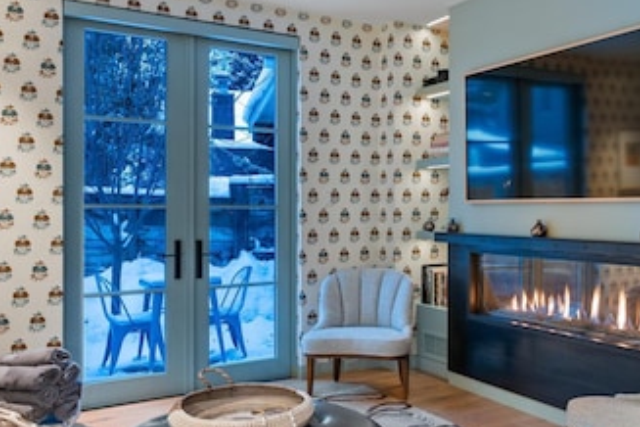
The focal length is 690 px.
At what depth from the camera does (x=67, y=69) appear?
4.65m

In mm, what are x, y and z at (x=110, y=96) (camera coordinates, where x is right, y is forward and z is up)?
(-1314, 4761, 731)

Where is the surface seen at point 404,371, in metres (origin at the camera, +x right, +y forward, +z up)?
(0.55, 4.44, -1.04)

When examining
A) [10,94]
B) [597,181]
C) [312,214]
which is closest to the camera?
[597,181]

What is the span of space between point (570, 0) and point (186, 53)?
2541 mm

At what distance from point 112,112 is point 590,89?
2.99 meters

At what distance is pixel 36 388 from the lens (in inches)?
150

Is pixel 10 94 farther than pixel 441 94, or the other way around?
pixel 441 94

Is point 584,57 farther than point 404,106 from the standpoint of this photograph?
No

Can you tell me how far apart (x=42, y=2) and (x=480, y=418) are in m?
3.61

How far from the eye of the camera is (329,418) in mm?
2548

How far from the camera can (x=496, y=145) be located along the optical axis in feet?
14.7

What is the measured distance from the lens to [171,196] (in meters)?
4.85

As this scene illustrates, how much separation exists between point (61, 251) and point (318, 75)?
2173 mm

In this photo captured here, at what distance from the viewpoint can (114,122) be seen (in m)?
4.76

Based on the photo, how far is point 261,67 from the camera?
207 inches

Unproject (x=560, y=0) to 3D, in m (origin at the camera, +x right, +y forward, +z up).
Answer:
(1.42, 4.02, 1.25)

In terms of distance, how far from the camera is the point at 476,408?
4.20 metres

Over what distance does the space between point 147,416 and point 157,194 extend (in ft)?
4.74

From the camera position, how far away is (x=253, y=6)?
5080 millimetres

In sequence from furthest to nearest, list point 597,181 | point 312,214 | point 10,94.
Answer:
1. point 312,214
2. point 10,94
3. point 597,181

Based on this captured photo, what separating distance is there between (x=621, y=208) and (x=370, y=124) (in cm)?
238

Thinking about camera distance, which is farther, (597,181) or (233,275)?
(233,275)
